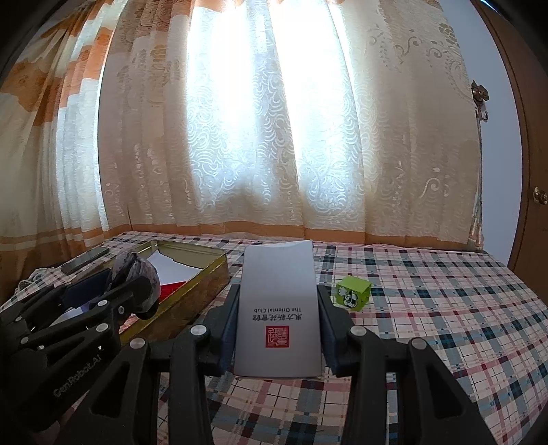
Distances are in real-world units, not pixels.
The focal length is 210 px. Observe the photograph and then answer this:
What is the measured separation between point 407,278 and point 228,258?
34.8 centimetres

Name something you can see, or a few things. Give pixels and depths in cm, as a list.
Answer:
- green cube (353, 293): 25.3 cm
- checked tablecloth (445, 308): 22.2 cm

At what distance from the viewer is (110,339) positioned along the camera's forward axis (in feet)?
0.209

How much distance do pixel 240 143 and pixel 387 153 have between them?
33.8 cm

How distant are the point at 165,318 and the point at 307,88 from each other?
476 mm

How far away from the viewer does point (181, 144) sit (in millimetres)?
460

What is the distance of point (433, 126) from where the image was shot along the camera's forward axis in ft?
1.030

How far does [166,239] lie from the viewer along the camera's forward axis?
542mm

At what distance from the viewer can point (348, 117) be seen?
0.363 m

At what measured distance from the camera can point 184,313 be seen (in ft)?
0.758

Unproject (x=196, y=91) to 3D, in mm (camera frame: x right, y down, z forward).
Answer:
(-199, -361, 407)

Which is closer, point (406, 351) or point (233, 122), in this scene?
point (406, 351)

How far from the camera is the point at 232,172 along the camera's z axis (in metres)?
0.513

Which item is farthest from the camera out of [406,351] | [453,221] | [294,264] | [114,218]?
[114,218]

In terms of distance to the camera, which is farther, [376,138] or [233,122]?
[233,122]

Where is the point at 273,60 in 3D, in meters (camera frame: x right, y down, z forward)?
(-0.007, -0.385, 0.342)

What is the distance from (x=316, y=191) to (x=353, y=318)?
291mm

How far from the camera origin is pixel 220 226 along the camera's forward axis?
1.791ft
